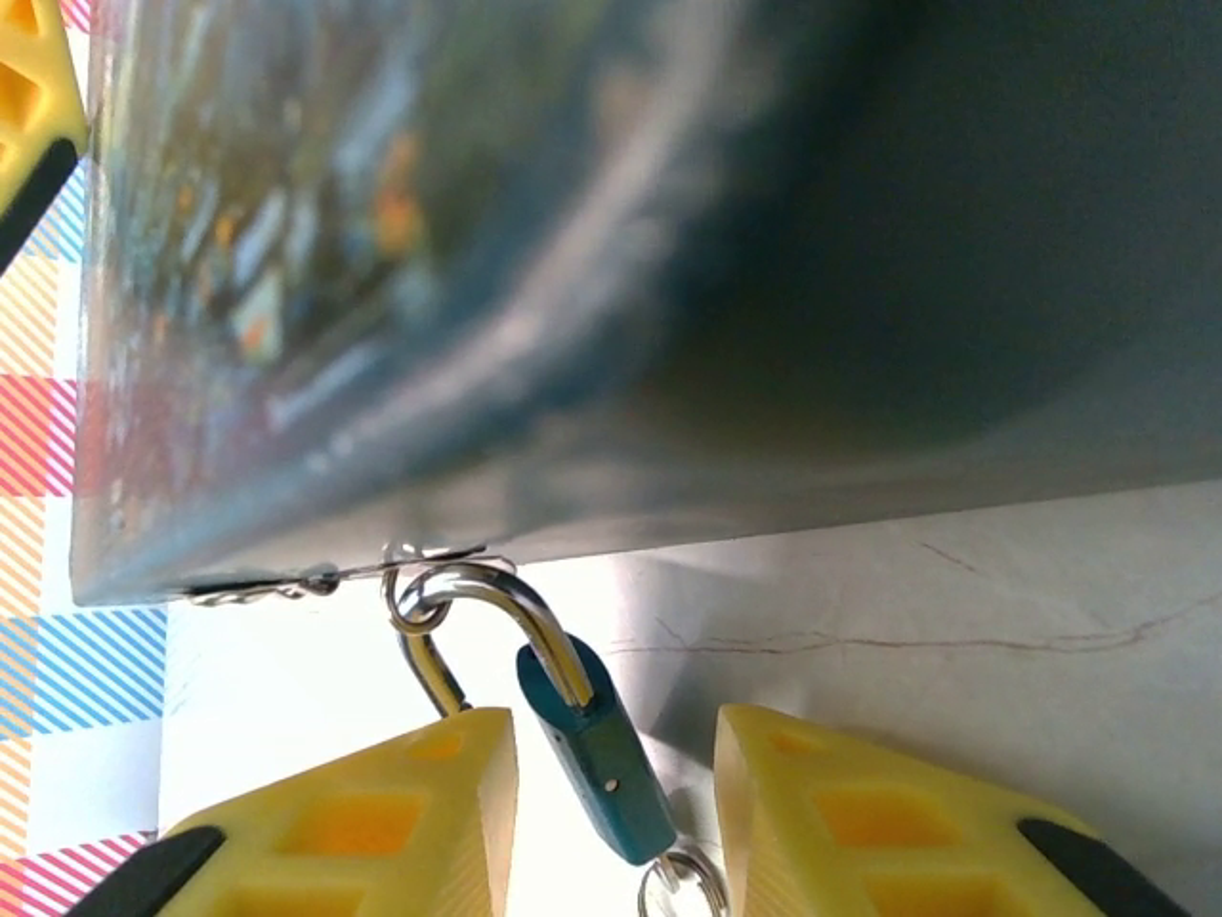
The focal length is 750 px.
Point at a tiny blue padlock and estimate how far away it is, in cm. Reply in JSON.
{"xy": [596, 740], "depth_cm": 9.5}
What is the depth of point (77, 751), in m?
0.562
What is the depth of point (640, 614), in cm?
12.3
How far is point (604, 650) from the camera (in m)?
0.131
